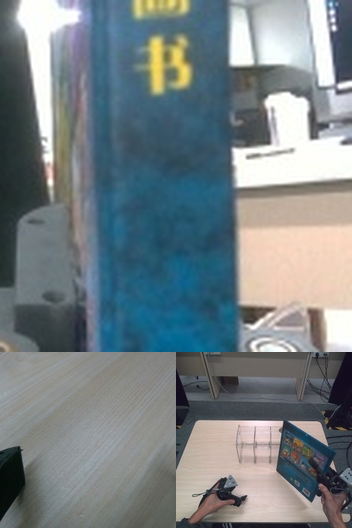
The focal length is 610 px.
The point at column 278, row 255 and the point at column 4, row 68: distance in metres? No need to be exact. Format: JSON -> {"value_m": 0.9}
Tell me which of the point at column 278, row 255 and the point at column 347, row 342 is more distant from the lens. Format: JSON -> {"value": "point at column 347, row 342"}
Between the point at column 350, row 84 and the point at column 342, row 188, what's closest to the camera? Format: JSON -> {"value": "point at column 342, row 188"}
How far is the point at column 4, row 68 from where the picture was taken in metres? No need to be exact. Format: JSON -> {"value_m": 1.7}
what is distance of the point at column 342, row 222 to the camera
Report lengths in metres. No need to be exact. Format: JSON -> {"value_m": 1.6}
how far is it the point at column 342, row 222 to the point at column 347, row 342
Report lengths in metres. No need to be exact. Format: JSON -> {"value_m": 0.7}
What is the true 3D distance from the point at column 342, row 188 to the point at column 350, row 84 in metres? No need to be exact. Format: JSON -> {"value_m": 0.4}
